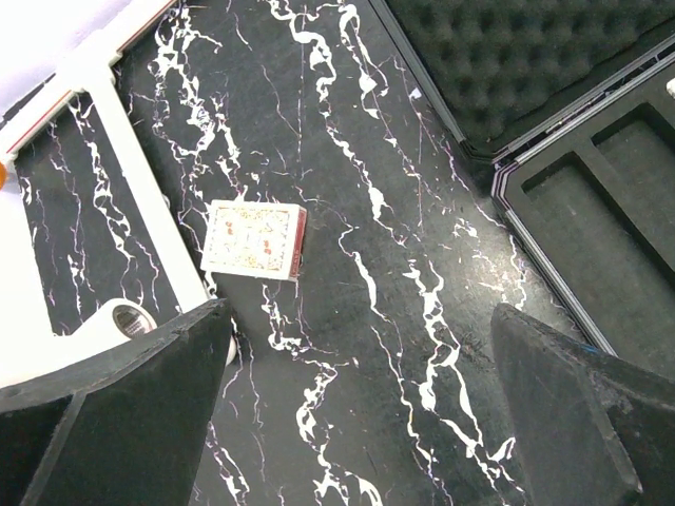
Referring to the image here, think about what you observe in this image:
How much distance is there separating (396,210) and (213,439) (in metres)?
0.259

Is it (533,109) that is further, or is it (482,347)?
(482,347)

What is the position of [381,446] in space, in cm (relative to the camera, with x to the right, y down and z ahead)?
(3.5, 15.1, 35.2)

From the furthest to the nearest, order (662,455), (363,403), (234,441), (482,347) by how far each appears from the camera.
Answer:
1. (234,441)
2. (363,403)
3. (482,347)
4. (662,455)

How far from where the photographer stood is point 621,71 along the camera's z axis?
27.6 centimetres

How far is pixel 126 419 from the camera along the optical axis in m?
0.087

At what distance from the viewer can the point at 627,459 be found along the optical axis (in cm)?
6.9

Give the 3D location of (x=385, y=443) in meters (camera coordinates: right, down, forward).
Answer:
(0.038, 0.149, 0.352)

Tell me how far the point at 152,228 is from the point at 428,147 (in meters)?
0.270

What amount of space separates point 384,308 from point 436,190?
105 millimetres

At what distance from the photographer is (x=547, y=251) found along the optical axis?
279mm

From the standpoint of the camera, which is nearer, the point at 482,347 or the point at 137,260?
the point at 482,347

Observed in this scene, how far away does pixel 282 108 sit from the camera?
43.8 centimetres

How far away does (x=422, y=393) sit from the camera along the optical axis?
34.6cm

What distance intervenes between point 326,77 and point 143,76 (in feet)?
0.737

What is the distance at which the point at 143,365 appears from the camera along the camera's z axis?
0.094 metres

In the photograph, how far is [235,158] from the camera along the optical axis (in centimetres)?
45.0
